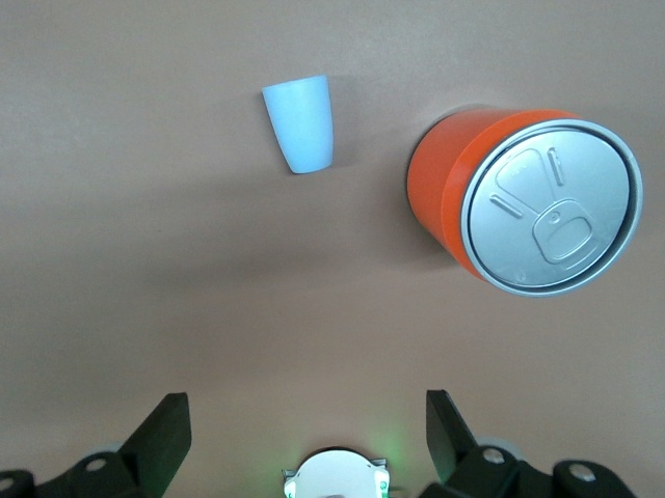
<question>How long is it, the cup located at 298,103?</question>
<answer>10.5 cm</answer>
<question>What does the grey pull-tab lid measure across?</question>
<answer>16.3 cm</answer>
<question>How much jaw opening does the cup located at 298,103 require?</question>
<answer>6.9 cm</answer>
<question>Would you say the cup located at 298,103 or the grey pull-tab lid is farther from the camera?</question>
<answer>the cup</answer>
